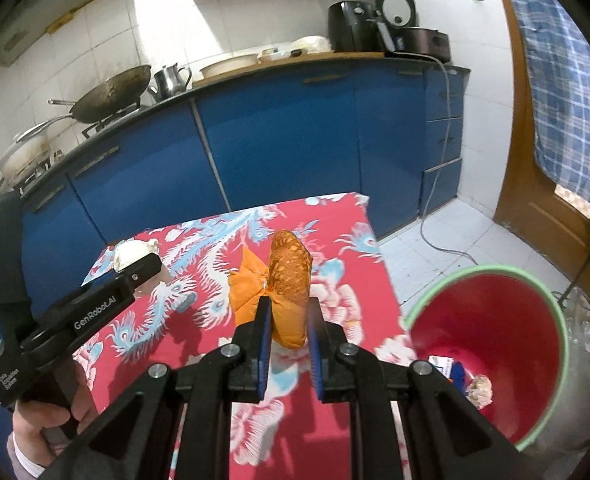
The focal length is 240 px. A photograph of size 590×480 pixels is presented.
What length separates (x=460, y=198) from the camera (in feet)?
3.934

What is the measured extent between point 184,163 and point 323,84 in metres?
0.443

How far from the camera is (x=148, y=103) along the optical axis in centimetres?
76.5

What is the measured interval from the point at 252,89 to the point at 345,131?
1.056 feet

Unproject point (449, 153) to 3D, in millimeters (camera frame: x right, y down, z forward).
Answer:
(799, -444, 992)

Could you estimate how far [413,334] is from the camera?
256 mm

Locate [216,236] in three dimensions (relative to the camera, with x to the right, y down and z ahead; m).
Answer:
(-0.129, -0.006, 0.379)

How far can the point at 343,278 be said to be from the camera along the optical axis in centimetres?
26.4

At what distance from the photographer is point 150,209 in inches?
22.01

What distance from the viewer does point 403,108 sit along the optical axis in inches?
28.86

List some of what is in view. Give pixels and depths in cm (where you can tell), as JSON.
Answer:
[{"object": "cloth", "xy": [165, 316], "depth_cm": 26.5}, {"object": "cable", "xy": [425, 210]}, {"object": "orange wrapper", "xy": [286, 284], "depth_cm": 11.8}, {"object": "paper ball", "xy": [130, 253], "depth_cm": 17.5}]

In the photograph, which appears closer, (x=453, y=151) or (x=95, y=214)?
(x=95, y=214)

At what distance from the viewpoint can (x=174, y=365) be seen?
209 mm

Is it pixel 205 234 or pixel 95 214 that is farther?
pixel 95 214

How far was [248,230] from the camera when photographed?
37.1 cm

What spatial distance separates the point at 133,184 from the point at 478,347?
0.852 meters

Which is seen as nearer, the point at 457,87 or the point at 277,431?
the point at 277,431

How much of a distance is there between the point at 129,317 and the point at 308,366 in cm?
26.2
